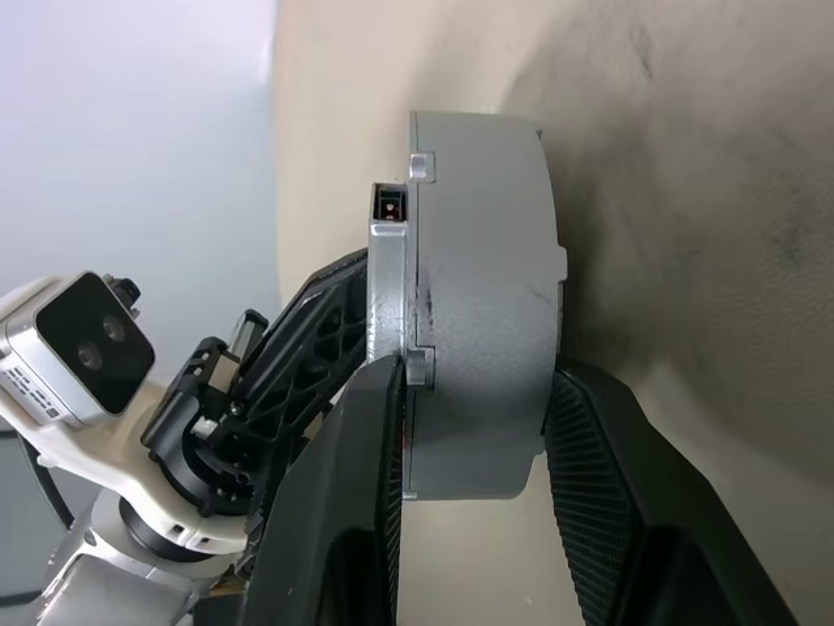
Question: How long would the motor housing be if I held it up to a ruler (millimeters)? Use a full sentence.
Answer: The physical length of the motor housing comes to roughly 77mm.

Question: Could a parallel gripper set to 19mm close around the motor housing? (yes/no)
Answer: no

